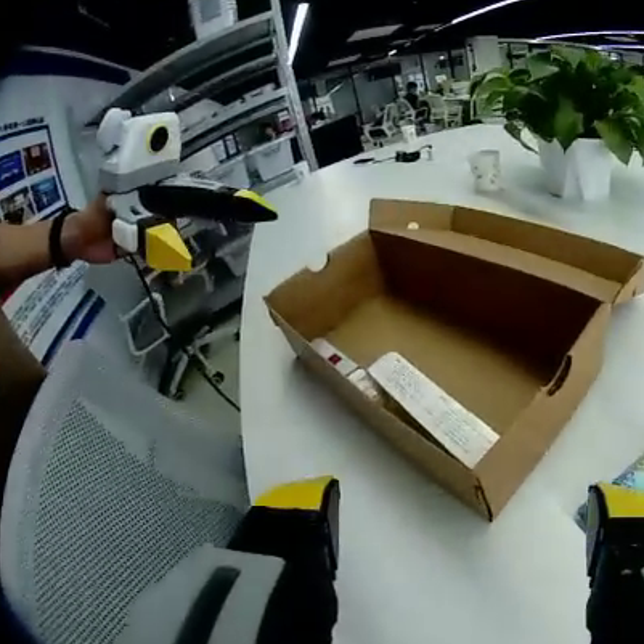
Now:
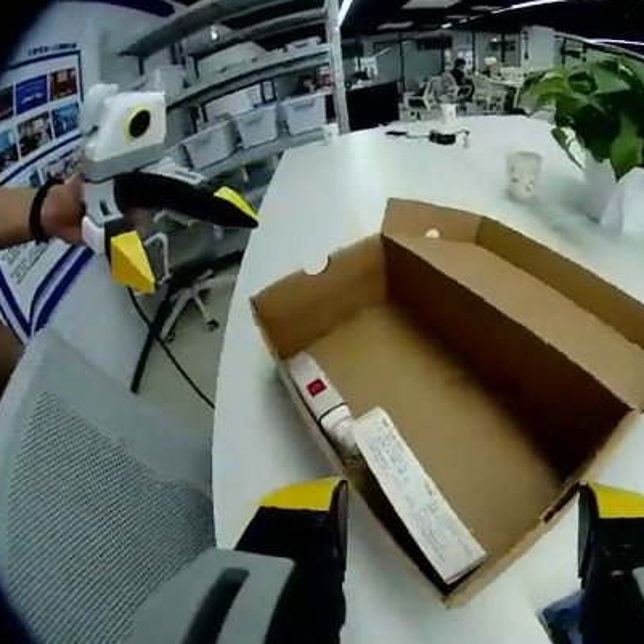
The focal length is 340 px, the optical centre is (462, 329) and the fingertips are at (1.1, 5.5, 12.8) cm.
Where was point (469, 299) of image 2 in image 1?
[455, 259]
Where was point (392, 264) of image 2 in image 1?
[383, 253]
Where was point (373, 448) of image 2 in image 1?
[391, 380]
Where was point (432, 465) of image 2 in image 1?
[444, 384]
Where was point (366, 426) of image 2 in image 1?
[384, 364]
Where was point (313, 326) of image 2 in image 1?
[323, 321]
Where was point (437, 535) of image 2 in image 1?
[457, 432]
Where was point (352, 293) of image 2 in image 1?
[353, 287]
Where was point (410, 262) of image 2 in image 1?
[398, 245]
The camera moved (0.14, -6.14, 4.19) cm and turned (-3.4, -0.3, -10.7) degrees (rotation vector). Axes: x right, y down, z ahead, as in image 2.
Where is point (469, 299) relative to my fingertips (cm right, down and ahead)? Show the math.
Same point in image 1: (455, 259)
Lens distortion: small
With the camera's turn undone = (455, 259) rotated by (3.4, 0.3, 10.7) degrees = (472, 238)
Parallax in y = 238 - 299 = -61 px
Pixels from centre = 238 - 329 = -91 px
Depth = (focal length × move down - pixels from centre × move ahead) / parallax = (340 × (-6.14) - (-91) × 4.19) / (-61) = (-2087.6 - (-381.29)) / (-61) = -1706.31 / (-61) = 28.0 cm
Right of the camera = (x - centre x) × depth / focal length = (469 - 462) × 28.0 / 340 = 0.6 cm
Down from the camera = (y - centre y) × depth / focal length = (299 - 329) × 28.0 / 340 = -2.5 cm
From the fingertips = (right, down, depth) - fingertips = (0.6, -2.5, 28.0) - (1.1, 5.5, 12.8) = (-0.5, -8.0, 15.2) cm
Between the fingers? no
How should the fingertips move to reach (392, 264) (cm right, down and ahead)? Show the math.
Same point in image 1: (383, 253)
Lens distortion: small
With the camera's turn undone = (383, 253) rotated by (3.4, 0.3, 10.7) degrees = (401, 218)
Parallax in y = 218 - 264 = -46 px
Pixels from centre = 218 - 329 = -111 px
Depth = (focal length × move down - pixels from centre × move ahead) / parallax = (340 × (-6.14) - (-111) × 4.19) / (-46) = (-2087.6 - (-465.09)) / (-46) = -1622.51 / (-46) = 35.3 cm
Right of the camera ≈ -7.5 cm
Down from the camera ≈ -6.9 cm
From the fingertips = (right, down, depth) - fingertips = (-7.5, -6.9, 35.3) - (1.1, 5.5, 12.8) = (-8.6, -12.4, 22.5) cm
Between the fingers? no
